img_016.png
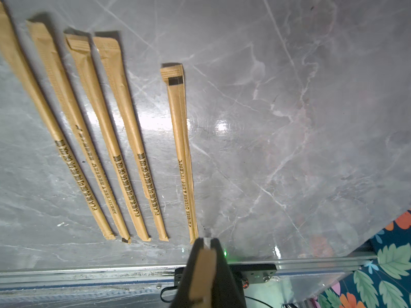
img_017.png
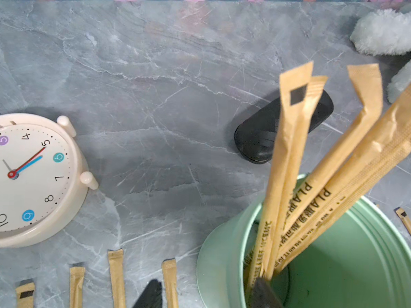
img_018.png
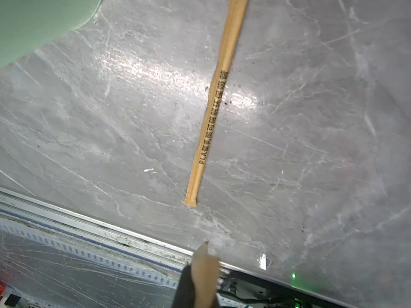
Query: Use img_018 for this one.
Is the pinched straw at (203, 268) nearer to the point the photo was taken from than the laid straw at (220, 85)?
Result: yes
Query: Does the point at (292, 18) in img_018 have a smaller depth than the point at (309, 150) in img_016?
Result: yes
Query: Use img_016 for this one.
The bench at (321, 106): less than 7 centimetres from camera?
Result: no
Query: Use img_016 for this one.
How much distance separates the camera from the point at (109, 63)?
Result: 10.8 centimetres
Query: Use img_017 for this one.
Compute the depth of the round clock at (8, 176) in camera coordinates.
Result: 22.8 centimetres
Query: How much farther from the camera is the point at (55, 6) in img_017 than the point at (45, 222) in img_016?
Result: 15.4 centimetres
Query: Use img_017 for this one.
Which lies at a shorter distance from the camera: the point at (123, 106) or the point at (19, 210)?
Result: the point at (19, 210)
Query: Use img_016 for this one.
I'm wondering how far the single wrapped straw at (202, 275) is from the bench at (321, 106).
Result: 14.7 centimetres
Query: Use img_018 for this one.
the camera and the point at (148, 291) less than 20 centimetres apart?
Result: no
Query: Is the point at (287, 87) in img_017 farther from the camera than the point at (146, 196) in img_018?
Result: no
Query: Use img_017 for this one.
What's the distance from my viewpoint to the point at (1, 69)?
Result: 30.4 centimetres
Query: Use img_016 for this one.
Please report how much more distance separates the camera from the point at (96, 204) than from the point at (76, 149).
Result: 4.1 centimetres
